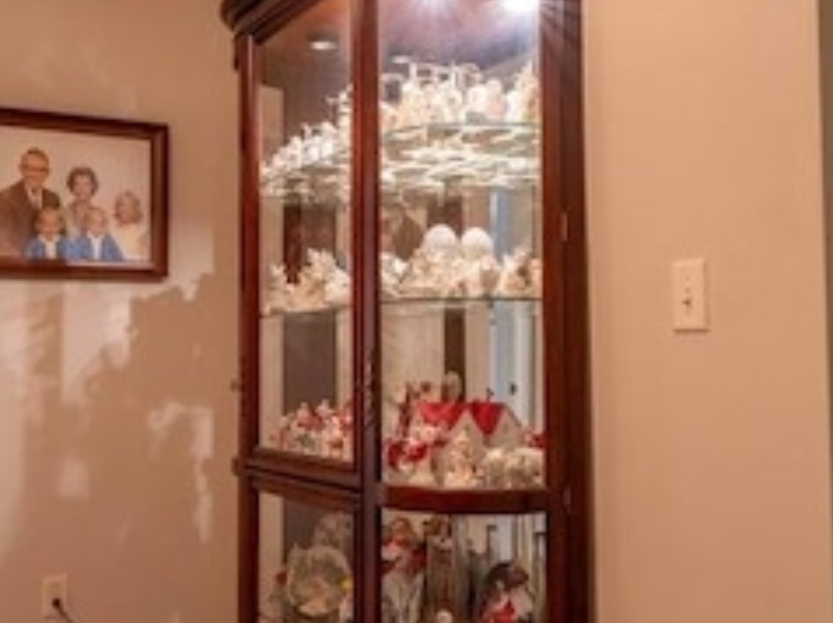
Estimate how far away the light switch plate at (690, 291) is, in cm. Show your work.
Opposite edges: (687, 258), (691, 333)
Actual size ≈ 12.4 cm
Size in pixels = √((691 − 687)² + (333 − 258)²) = 75 px
Focal length ≈ 1020 px
Depth = focal length × actual size ÷ size in pixels = 1020 × 12.4 ÷ 75 = 168.6 cm
